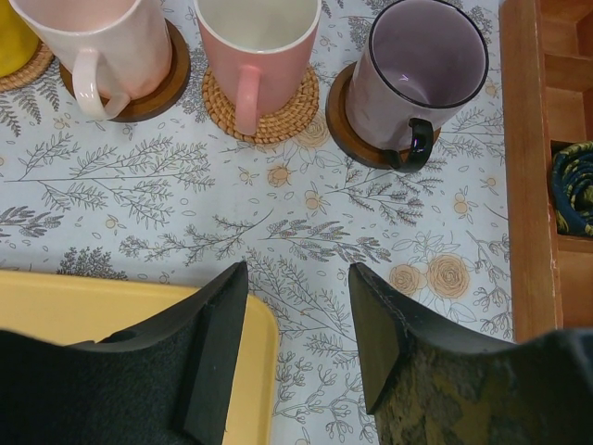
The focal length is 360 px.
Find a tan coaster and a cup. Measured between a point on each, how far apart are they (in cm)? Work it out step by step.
Tan coaster: pixel (279, 125), depth ≈ 32.4 cm
Cup: pixel (421, 69), depth ≈ 30.9 cm
Difference in the image plane ≈ 13.1 cm
Depth difference = 32.4 - 30.9 = 1.5 cm
Distance = sqrt(difference in the image plane^2 + depth difference^2) = sqrt(13.1^2 + 1.5^2) = 13.2 cm
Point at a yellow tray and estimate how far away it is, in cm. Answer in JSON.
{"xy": [60, 310], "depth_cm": 27.7}
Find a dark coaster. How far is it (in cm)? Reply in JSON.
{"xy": [146, 107], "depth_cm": 30.8}
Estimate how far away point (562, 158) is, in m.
0.289
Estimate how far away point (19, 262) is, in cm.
28.4
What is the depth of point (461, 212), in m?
0.332
